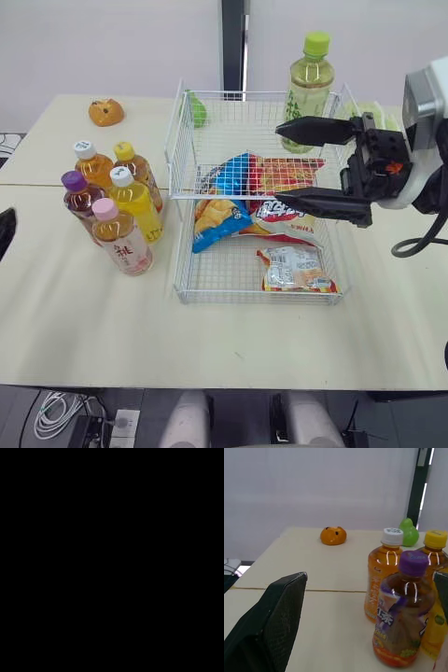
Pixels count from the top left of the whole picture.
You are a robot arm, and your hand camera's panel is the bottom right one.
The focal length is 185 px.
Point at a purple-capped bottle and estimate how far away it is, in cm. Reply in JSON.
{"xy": [404, 611], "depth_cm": 18.8}
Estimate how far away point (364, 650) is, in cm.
26.0
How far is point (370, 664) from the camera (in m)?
0.242
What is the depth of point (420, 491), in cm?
78.7
